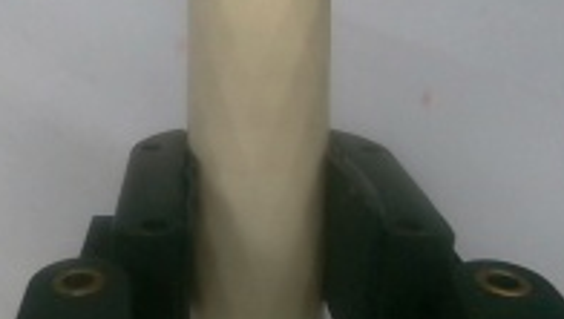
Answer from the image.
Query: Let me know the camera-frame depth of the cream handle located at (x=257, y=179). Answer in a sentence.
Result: The cream handle located at (x=257, y=179) sits 92 mm from the camera.
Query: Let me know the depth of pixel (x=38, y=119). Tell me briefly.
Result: Pixel (x=38, y=119) sits 177 mm from the camera.
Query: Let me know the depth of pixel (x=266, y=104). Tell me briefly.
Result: Pixel (x=266, y=104) sits 92 mm from the camera.
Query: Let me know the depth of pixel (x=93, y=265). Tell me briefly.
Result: Pixel (x=93, y=265) sits 73 mm from the camera.
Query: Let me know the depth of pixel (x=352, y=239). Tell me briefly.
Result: Pixel (x=352, y=239) sits 87 mm from the camera.
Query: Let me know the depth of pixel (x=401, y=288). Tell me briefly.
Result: Pixel (x=401, y=288) sits 79 mm from the camera.
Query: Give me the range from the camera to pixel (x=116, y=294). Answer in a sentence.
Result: The distance from the camera to pixel (x=116, y=294) comes out to 69 mm.
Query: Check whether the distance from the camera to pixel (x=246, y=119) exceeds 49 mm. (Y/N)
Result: Y
